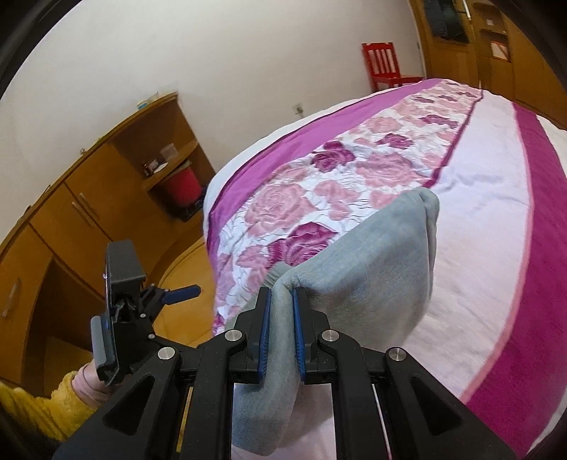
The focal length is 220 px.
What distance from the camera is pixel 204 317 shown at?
0.87m

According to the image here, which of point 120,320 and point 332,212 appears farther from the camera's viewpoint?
point 332,212

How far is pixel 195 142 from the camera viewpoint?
117.1 cm

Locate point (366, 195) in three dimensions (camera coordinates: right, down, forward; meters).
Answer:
(0.133, -0.067, 0.328)

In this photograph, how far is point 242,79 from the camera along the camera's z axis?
119.8 cm

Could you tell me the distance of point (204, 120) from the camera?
1.22m

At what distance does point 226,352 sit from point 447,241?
0.29 metres

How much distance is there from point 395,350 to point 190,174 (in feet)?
4.33

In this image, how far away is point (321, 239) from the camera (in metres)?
0.31

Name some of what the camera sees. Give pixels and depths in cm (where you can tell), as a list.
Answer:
- yellow sleeve [53,403]
- red bucket [180,184]: 111.4 cm
- grey pants [371,255]
- bed [478,212]
- wooden cabinet [88,198]

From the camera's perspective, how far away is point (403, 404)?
38mm

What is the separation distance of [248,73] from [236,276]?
1.48 metres

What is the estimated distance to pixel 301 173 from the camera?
419 mm

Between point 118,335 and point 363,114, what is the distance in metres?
0.74

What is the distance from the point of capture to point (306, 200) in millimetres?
364

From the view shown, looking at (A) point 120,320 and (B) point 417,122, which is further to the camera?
(B) point 417,122

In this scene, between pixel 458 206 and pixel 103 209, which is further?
pixel 103 209

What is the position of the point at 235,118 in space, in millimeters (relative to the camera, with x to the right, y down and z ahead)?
(-339, -826, 1329)
